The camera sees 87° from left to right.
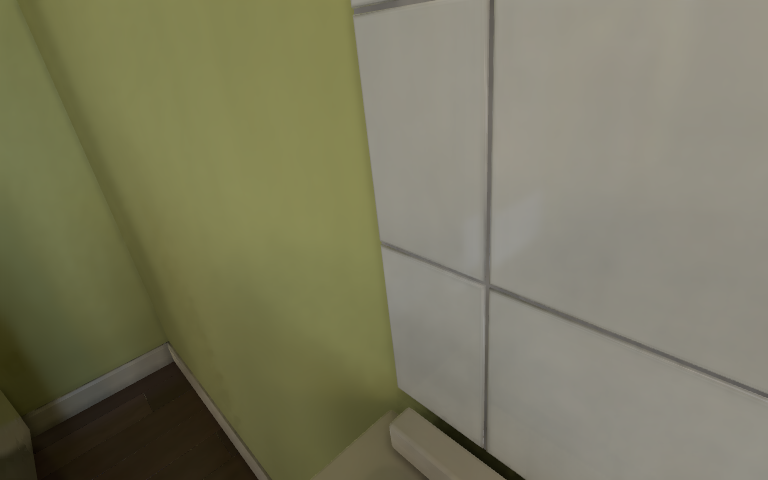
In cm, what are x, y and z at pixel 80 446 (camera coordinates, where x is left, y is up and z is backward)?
(109.2, -74.3, -145.3)

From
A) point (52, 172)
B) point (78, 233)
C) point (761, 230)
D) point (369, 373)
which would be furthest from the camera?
point (78, 233)

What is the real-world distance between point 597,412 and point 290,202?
0.30 meters

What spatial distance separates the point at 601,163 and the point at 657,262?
47mm

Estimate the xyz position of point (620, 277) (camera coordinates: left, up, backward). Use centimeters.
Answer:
(-10.5, -1.7, -17.9)

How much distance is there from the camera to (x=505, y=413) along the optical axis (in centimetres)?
27.4

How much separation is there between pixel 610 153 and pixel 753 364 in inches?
3.82

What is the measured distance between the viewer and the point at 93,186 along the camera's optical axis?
4.729 feet

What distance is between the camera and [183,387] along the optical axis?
1659mm

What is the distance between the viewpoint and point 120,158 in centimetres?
96.1

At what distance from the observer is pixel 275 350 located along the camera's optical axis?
0.64 metres

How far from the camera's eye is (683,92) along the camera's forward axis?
0.14 meters

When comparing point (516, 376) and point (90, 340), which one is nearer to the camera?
point (516, 376)

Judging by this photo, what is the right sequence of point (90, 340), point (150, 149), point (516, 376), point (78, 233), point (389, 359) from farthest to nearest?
point (90, 340) → point (78, 233) → point (150, 149) → point (389, 359) → point (516, 376)

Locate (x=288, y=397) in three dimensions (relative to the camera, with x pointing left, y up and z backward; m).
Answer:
(0.162, -0.268, -0.687)

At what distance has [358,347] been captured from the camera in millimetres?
413

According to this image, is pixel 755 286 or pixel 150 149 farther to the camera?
pixel 150 149

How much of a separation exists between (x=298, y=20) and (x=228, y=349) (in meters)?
0.79

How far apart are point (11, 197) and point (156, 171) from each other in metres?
0.95

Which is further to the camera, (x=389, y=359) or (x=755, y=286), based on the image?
(x=389, y=359)

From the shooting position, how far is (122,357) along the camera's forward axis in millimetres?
1665

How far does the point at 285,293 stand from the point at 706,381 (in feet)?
1.39

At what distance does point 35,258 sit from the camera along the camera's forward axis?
1.38 m
